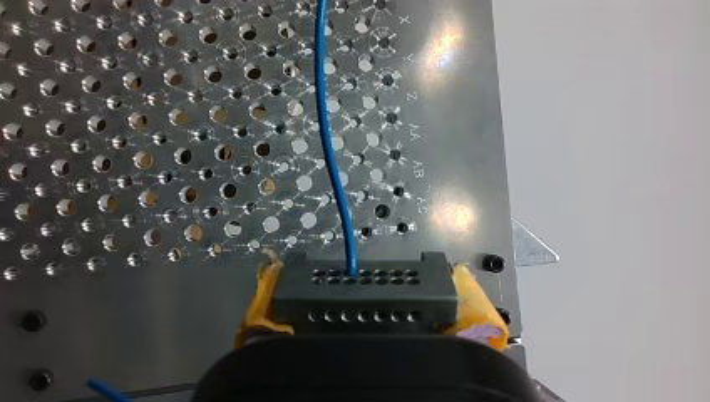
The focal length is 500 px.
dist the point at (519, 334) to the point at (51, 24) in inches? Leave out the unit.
11.6

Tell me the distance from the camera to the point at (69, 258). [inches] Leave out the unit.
10.1

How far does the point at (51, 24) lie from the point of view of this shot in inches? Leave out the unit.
9.9

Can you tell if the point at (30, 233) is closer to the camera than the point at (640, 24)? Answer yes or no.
yes

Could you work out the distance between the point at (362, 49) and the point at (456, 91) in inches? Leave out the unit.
2.2

